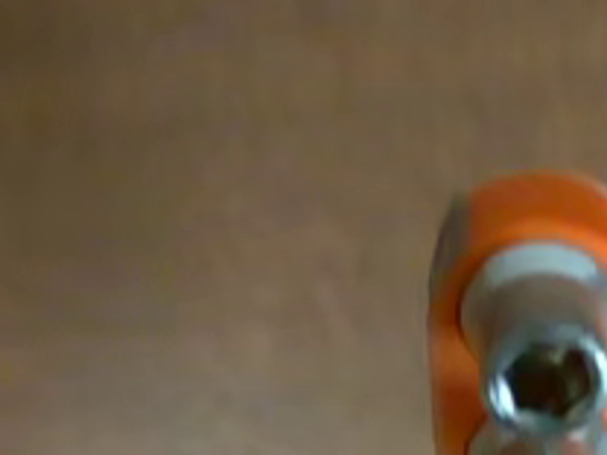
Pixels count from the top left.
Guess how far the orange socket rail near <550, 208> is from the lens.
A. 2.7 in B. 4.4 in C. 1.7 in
A. 2.7 in
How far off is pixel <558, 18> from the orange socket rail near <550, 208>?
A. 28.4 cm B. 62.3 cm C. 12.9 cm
C. 12.9 cm
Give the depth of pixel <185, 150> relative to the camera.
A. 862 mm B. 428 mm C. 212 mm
C. 212 mm
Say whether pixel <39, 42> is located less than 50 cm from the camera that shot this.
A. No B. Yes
B. Yes
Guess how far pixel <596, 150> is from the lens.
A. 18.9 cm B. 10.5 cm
A. 18.9 cm
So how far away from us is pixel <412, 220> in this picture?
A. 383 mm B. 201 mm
B. 201 mm
